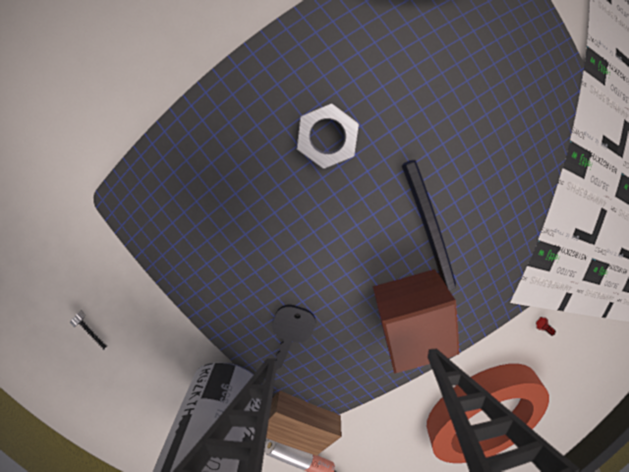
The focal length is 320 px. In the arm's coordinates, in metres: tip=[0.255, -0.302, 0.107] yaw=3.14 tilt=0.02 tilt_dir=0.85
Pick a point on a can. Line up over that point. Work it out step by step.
Can: pixel (203, 412)
Where the gripper would land: (345, 288)
Offset right in the picture ≈ -0.082 m
Offset up in the picture ≈ -0.053 m
Picture right, in the arm's axes = (cos(yaw), sin(yaw)) = (cos(3.14), sin(3.14)) = (-1.000, 0.002)
Picture up, in the arm's axes = (-sin(yaw), cos(yaw)) = (-0.002, -1.000)
Move = offset right · picture right + offset up · picture up = -0.082 · (-1.000, 0.002) + (-0.053) · (-0.002, -1.000) = (0.082, 0.053) m
New position = tip + move = (0.255, -0.302) + (0.082, 0.053) = (0.337, -0.249) m
Distance to move = √(0.082² + 0.053²) = 0.098 m
Lined up already (within 0.02 m)? 0.098 ≥ 0.02, so no
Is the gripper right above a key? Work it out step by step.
Key: pixel (292, 328)
Where the gripper would land: (345, 288)
Offset right in the picture ≈ -0.032 m
Offset up in the picture ≈ -0.025 m
Picture right, in the arm's axes = (cos(yaw), sin(yaw)) = (cos(3.14), sin(3.14)) = (-1.000, 0.002)
Picture up, in the arm's axes = (-sin(yaw), cos(yaw)) = (-0.002, -1.000)
Move = offset right · picture right + offset up · picture up = -0.032 · (-1.000, 0.002) + (-0.025) · (-0.002, -1.000) = (0.032, 0.025) m
New position = tip + move = (0.255, -0.302) + (0.032, 0.025) = (0.287, -0.277) m
Distance to move = √(0.032² + 0.025²) = 0.041 m
Lined up (within 0.02 m)? 0.041 ≥ 0.02, so no
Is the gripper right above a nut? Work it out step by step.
Nut: pixel (337, 155)
Where the gripper would land: (345, 288)
Offset right in the picture ≈ -0.002 m
Offset up in the picture ≈ 0.075 m
Picture right, in the arm's axes = (cos(yaw), sin(yaw)) = (cos(3.14), sin(3.14)) = (-1.000, 0.002)
Picture up, in the arm's axes = (-sin(yaw), cos(yaw)) = (-0.002, -1.000)
Move = offset right · picture right + offset up · picture up = -0.002 · (-1.000, 0.002) + 0.075 · (-0.002, -1.000) = (0.002, -0.075) m
New position = tip + move = (0.255, -0.302) + (0.002, -0.075) = (0.257, -0.377) m
Distance to move = √(0.002² + (-0.075)²) = 0.075 m
Lined up (within 0.02 m)? 0.075 ≥ 0.02, so no
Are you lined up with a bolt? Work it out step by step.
Bolt: pixel (543, 325)
Where the gripper would land: (345, 288)
Offset right in the picture ≈ 0.144 m
Offset up in the picture ≈ -0.041 m
Picture right, in the arm's axes = (cos(yaw), sin(yaw)) = (cos(3.14), sin(3.14)) = (-1.000, 0.002)
Picture up, in the arm's axes = (-sin(yaw), cos(yaw)) = (-0.002, -1.000)
Move = offset right · picture right + offset up · picture up = 0.144 · (-1.000, 0.002) + (-0.041) · (-0.002, -1.000) = (-0.144, 0.041) m
New position = tip + move = (0.255, -0.302) + (-0.144, 0.041) = (0.111, -0.261) m
Distance to move = √((-0.144)² + 0.041²) = 0.150 m
Lined up (within 0.02 m)? 0.150 ≥ 0.02, so no
